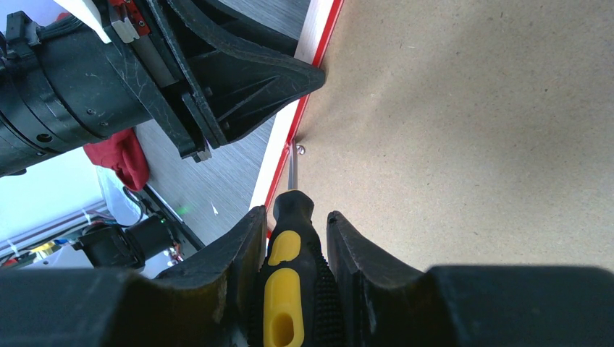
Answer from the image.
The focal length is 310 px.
**Question:** Need the closer of point (x=545, y=50) and point (x=302, y=42) to the camera. Reply in plain English.
**Answer:** Should be point (x=545, y=50).

**Question:** Please compare point (x=324, y=165) and point (x=497, y=28) and say which is nearer to the camera. Reply in plain English.
**Answer:** point (x=497, y=28)

**Question:** Estimate the camera's range to point (x=588, y=215). Round it. Reply in plain English.
**Answer:** About 0.15 meters.

**Question:** Let me know the depth of point (x=493, y=42). Round it. Reply in plain English.
**Answer:** Looks like 0.14 meters.

**Question:** How far away does point (x=77, y=46) sit from the point where this was shot? Round it. Reply in plain English.
**Answer:** That's 0.14 meters.

**Question:** How distant is point (x=588, y=215) from point (x=497, y=28)? Round it. Reply in plain English.
**Answer:** 0.10 meters

**Question:** In the actual world, point (x=77, y=46) is how far from point (x=324, y=165)? Round it. Reply in plain English.
**Answer:** Close to 0.17 meters.

